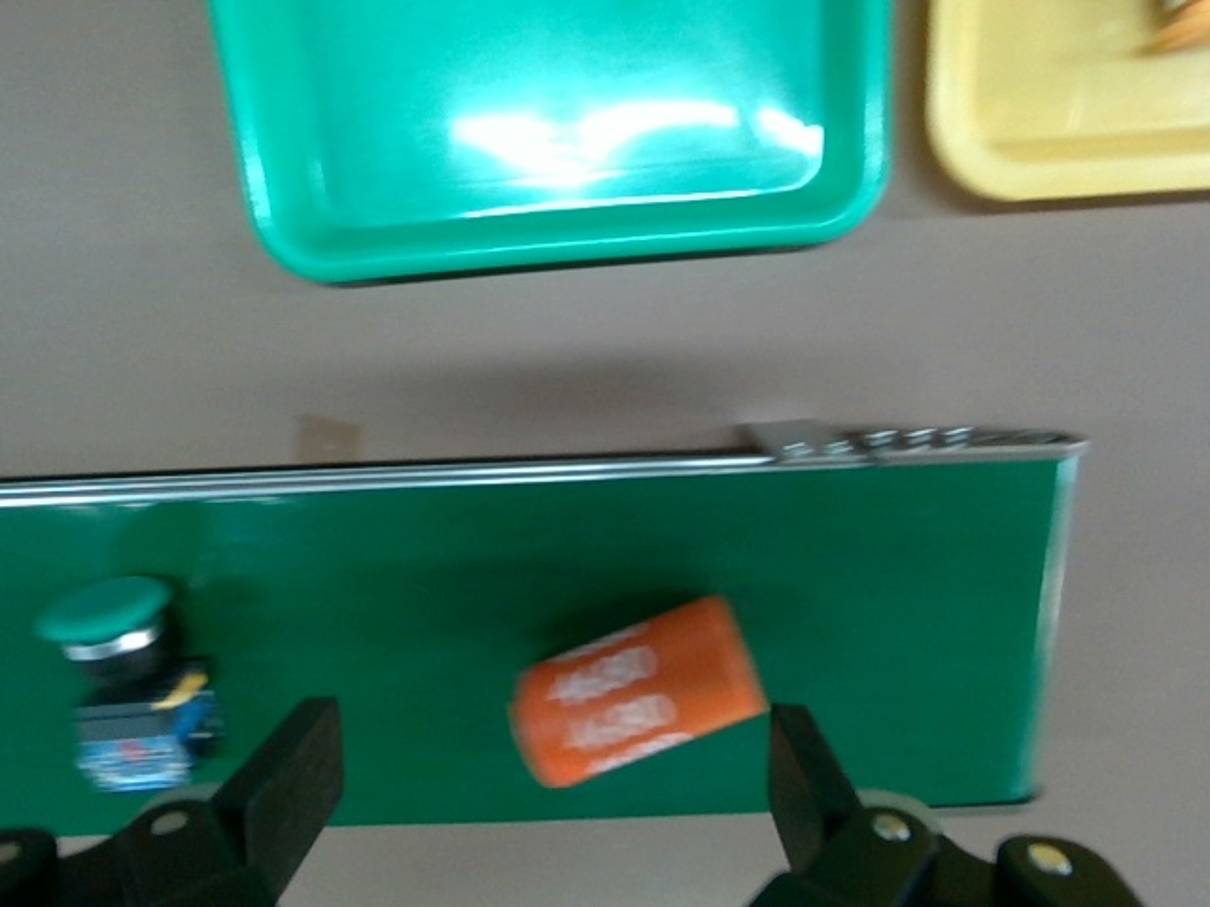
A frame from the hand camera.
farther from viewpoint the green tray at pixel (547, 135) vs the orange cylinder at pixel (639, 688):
green tray
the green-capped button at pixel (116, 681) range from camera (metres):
0.258
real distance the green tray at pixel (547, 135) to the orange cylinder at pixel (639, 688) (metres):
0.222
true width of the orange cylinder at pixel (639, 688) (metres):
0.041
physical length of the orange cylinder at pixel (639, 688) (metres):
0.081
